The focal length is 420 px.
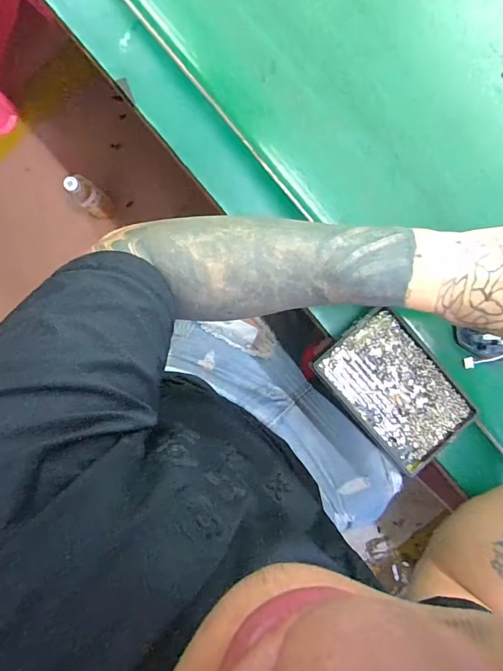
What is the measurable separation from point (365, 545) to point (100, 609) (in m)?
1.286

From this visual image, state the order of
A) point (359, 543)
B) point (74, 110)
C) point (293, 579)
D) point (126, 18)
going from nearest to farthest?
point (293, 579)
point (126, 18)
point (74, 110)
point (359, 543)

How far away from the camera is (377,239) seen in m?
0.284

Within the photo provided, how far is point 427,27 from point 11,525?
1.599 feet

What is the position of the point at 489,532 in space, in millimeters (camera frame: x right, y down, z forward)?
(204, 168, 358)

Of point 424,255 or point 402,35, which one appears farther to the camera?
point 402,35

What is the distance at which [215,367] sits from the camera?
52.5 cm

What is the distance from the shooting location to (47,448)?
0.162 meters

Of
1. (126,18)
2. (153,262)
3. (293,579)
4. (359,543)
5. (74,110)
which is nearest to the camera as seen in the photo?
(293,579)

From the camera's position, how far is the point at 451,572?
384 millimetres

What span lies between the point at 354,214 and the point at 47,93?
3.495ft

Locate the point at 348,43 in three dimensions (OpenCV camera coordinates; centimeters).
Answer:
(8.8, -26.5, 37.9)

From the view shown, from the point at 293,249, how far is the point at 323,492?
0.369 meters

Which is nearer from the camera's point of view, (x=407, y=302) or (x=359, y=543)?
(x=407, y=302)

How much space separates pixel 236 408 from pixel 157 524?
0.311 m

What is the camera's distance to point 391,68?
1.270ft

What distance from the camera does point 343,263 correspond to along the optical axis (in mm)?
282

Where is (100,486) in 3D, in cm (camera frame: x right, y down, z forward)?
(-6.1, 6.1, 16.8)

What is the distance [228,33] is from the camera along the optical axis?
1.253 feet

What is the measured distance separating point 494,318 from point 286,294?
0.477 feet

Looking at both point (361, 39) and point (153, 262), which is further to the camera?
point (361, 39)

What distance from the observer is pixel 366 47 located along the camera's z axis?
38.3cm

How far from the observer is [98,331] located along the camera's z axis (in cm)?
22.0
